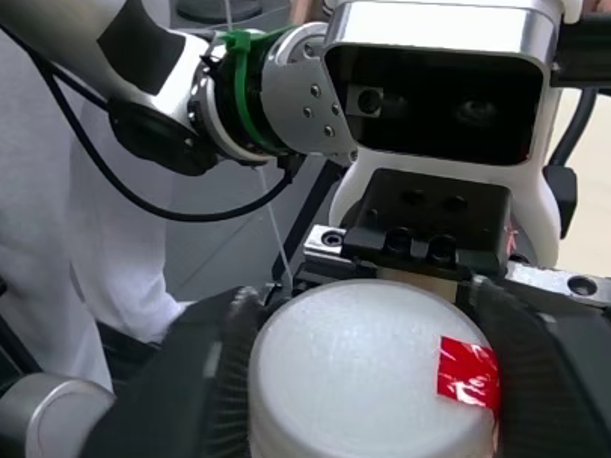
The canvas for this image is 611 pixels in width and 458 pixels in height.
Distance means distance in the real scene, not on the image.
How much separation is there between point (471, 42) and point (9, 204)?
2.334ft

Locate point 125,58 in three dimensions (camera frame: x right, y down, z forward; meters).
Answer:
(-0.090, -0.085, 0.300)

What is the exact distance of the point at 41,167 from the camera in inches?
27.62

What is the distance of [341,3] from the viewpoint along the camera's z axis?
0.11m

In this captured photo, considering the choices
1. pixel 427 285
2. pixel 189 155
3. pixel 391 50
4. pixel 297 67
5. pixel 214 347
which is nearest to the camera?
pixel 214 347

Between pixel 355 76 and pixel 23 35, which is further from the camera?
pixel 23 35

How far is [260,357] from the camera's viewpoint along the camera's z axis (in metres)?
0.08

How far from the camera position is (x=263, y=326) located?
0.09 metres

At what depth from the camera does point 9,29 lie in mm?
285

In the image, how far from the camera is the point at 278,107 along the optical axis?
26.9 centimetres

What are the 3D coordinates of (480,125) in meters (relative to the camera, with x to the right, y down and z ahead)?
(0.036, -0.021, 0.122)

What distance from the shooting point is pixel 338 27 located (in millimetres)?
109

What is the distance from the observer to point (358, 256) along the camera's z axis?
13.4cm

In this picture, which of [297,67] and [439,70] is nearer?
[439,70]

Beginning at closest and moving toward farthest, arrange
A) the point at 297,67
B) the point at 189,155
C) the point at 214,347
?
the point at 214,347, the point at 297,67, the point at 189,155

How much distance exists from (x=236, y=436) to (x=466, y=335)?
0.04m

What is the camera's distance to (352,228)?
0.458 feet

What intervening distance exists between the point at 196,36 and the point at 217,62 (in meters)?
0.04

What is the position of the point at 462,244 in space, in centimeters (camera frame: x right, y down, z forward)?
(3.4, 0.4, 13.0)

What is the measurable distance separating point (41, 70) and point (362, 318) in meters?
0.29

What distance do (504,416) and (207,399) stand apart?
0.04 metres

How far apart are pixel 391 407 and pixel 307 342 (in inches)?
0.59

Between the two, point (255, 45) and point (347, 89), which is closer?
point (347, 89)
